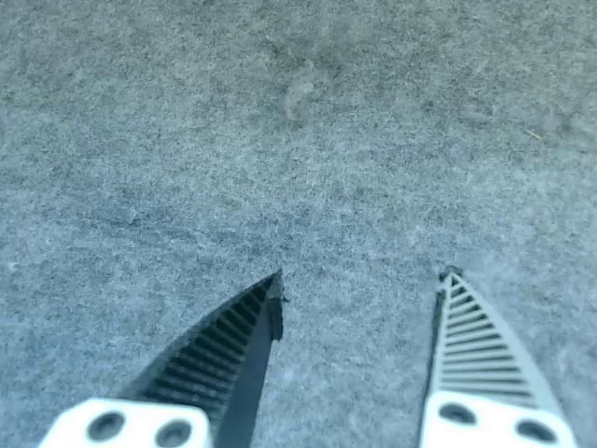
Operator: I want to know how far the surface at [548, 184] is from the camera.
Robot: About 196 mm from the camera.
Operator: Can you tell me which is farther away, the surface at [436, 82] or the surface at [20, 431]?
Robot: The surface at [436, 82].
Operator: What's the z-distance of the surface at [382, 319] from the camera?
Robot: Roughly 180 mm.
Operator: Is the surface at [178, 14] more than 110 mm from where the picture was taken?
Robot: yes
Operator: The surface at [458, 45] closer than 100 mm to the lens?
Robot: no
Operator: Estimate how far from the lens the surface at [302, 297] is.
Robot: I'd estimate 185 mm.
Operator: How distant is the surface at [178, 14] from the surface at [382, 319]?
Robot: Somewhere around 202 mm.
